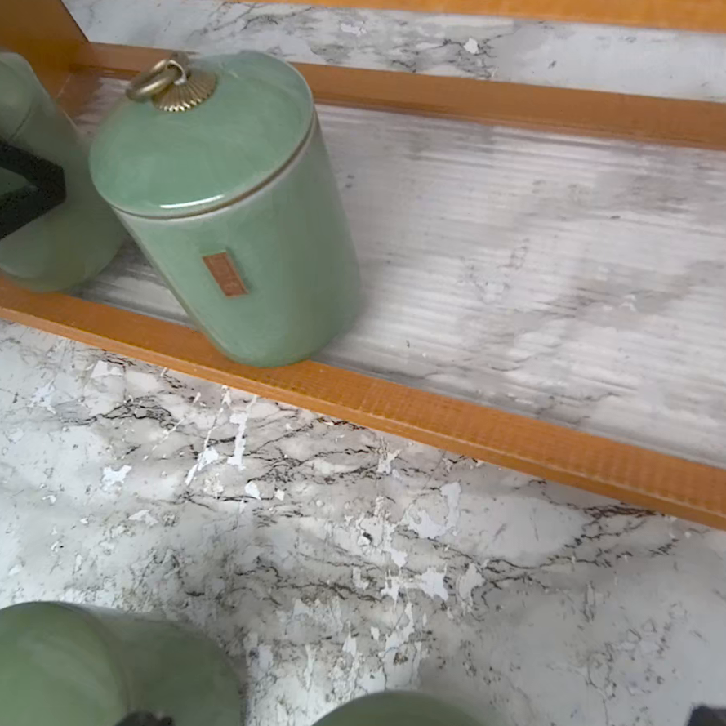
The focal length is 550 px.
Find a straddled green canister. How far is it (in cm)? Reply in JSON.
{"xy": [210, 153], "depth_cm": 17.1}
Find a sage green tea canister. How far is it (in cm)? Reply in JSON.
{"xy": [46, 670], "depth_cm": 15.0}
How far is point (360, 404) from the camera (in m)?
0.23
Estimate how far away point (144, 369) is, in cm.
28.5
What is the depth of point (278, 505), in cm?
24.6
